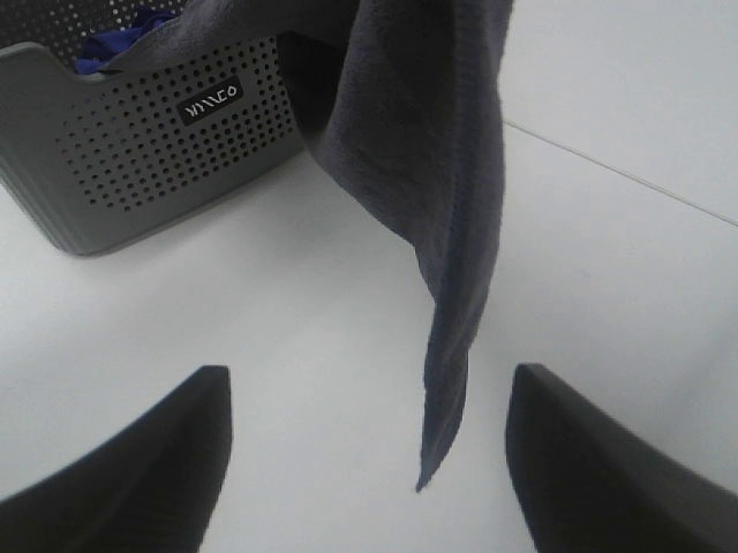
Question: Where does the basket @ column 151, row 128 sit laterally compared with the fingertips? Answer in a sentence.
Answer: To line the gripper up with the basket @ column 151, row 128, it needs to move 16.2cm to the left.

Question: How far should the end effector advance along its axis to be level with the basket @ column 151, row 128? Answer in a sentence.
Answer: The remaining forward travel before the fingers are even with the basket @ column 151, row 128 is 35.9cm.

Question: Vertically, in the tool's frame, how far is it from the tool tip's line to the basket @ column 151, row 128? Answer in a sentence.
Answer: The gripper's vertical error to the basket @ column 151, row 128, expressed in its own frame, is 0.5cm up.

